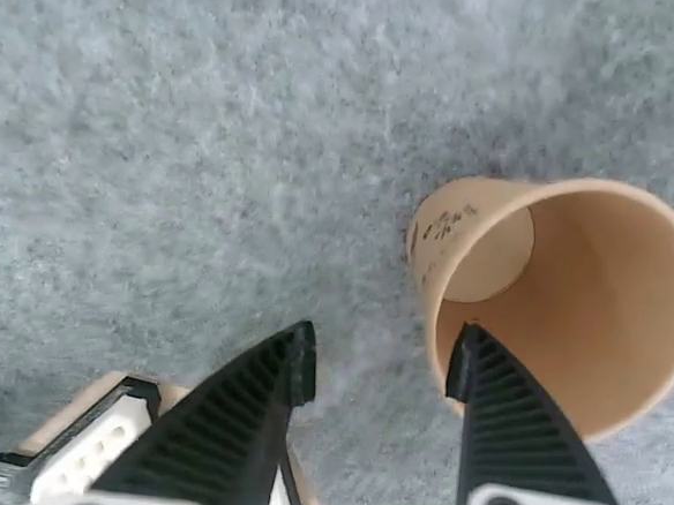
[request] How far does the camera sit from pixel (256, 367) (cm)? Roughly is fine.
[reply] 12 cm
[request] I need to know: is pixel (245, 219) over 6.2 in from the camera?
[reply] yes
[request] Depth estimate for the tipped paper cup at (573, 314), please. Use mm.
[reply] 175 mm
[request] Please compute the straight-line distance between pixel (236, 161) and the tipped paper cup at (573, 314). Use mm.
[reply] 134 mm
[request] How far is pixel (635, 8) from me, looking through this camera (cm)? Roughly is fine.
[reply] 19 cm
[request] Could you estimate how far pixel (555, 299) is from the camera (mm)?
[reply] 187 mm
